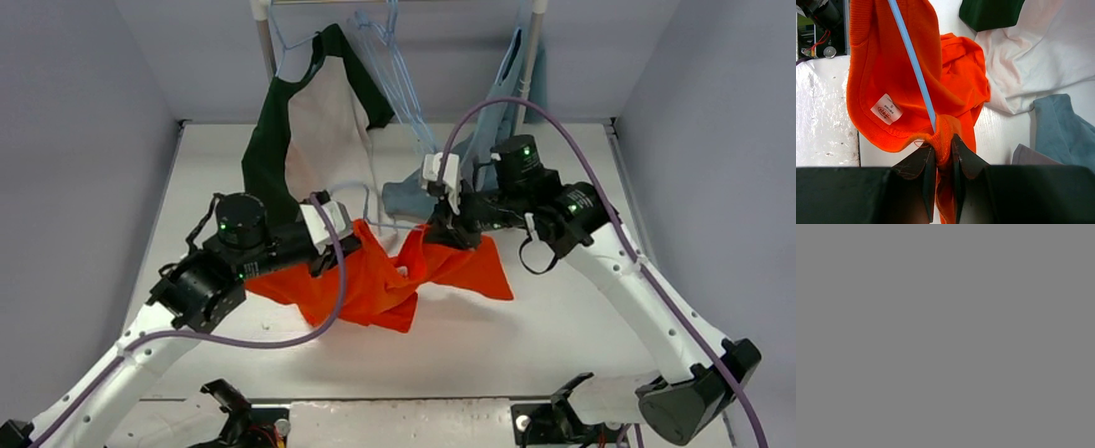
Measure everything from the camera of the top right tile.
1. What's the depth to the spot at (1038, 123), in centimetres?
Estimated at 40.5 centimetres.
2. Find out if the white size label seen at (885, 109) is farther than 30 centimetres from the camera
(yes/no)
No.
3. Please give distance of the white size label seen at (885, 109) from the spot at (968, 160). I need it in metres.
The distance is about 0.106 metres.
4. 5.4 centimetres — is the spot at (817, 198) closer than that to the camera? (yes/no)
Yes.
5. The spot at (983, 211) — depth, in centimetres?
4.4 centimetres or so.
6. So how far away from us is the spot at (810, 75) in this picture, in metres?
Close to 0.432 metres.
